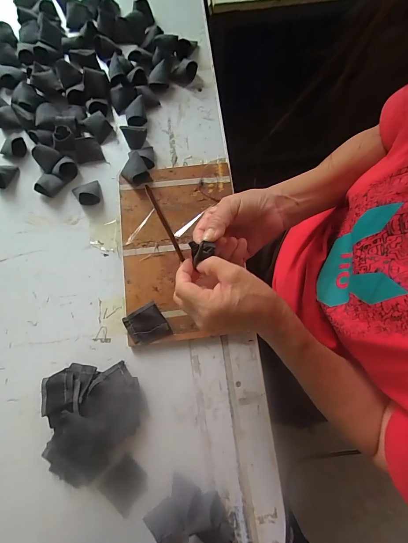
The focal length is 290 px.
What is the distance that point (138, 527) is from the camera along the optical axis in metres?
0.370

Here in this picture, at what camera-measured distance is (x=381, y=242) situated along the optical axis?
264 mm

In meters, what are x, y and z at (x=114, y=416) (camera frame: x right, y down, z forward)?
(-0.119, 0.193, 0.387)

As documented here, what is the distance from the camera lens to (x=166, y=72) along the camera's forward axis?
1.623 ft

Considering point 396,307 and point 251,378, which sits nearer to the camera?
point 396,307

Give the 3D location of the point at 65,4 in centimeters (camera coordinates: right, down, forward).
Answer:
(-24.7, -47.9, 52.1)

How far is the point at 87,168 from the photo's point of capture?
482 mm

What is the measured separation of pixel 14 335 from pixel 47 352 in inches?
2.20

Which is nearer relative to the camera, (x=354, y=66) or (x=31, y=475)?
(x=31, y=475)

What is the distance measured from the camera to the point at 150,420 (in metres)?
0.399

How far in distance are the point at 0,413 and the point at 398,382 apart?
49.0 centimetres

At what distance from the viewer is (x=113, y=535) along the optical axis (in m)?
0.366

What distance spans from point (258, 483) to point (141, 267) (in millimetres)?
337

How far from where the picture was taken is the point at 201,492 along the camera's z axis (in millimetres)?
382

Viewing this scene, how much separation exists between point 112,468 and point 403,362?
0.368m

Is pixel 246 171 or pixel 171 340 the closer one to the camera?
pixel 171 340

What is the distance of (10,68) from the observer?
50.2cm

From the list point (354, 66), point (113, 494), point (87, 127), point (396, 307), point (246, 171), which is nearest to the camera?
point (396, 307)

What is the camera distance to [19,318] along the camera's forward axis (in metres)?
0.435

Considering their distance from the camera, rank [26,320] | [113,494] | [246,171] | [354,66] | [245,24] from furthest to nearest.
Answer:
1. [246,171]
2. [354,66]
3. [245,24]
4. [26,320]
5. [113,494]

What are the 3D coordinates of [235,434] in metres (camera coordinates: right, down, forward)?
(0.044, 0.224, 0.400)

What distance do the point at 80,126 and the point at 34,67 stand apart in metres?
0.116

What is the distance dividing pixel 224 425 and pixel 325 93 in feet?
3.028
